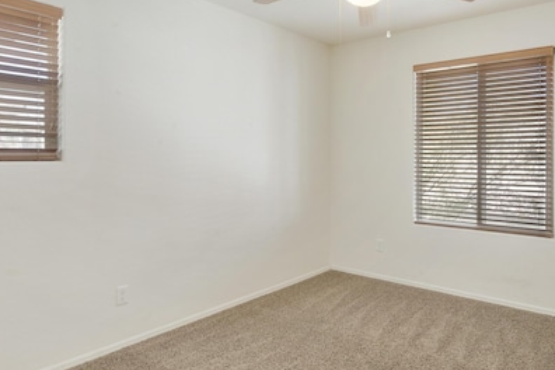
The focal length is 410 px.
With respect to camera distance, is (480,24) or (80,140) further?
(480,24)

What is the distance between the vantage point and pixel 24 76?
2.51m

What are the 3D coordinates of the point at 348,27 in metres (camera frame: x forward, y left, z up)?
(3.72, -0.68, 1.50)

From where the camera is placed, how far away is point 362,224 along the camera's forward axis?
4255mm

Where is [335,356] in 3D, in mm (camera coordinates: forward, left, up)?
(2624, -384, -1079)

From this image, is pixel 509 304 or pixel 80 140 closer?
pixel 80 140

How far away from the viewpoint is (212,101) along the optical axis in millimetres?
3379

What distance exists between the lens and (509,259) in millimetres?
3209

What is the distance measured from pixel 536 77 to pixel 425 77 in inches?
38.9

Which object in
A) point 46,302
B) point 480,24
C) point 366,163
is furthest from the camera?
point 366,163

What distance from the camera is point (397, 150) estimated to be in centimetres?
391

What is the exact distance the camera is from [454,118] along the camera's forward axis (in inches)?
138

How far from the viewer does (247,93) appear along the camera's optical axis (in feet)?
11.9

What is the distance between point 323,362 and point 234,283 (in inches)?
49.7

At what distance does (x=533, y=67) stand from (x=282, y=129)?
2277mm

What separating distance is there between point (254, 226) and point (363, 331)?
52.8 inches

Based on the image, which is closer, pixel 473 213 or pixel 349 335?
pixel 349 335

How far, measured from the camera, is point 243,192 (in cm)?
365

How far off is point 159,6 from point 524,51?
2.83 meters

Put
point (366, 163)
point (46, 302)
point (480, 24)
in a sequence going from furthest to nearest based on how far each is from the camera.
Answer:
point (366, 163) > point (480, 24) > point (46, 302)

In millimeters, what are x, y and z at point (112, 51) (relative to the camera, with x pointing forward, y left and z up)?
(2791, 1042, 876)

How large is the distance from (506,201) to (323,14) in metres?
2.25

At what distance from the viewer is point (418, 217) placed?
383 centimetres
